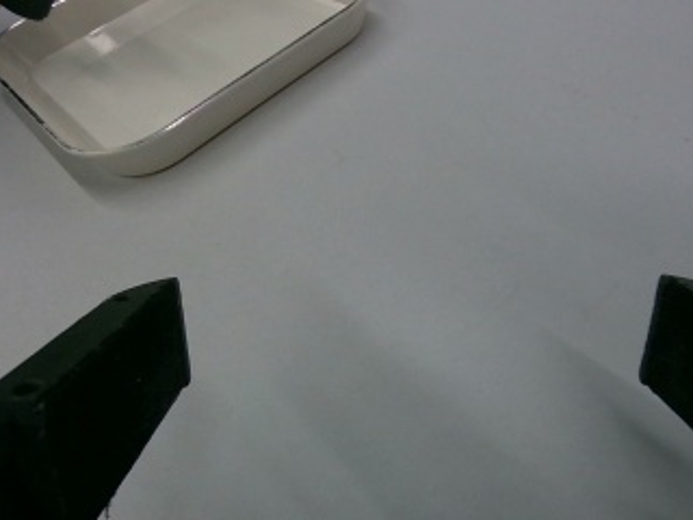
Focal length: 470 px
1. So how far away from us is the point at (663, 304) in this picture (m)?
Maybe 0.081 m.
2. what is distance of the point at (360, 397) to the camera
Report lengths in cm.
The depth is 11.6 cm.
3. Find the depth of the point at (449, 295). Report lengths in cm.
It's roughly 12.7 cm from the lens.
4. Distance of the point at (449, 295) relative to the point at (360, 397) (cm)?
I get 3.6 cm.
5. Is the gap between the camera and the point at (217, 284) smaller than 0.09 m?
No
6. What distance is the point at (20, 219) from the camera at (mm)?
The point at (20, 219) sits about 182 mm away.
